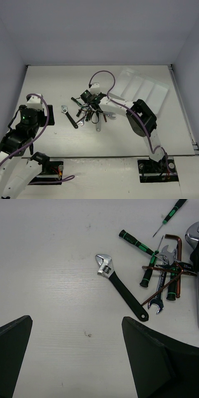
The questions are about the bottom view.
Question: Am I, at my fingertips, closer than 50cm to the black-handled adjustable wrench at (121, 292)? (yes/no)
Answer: Yes

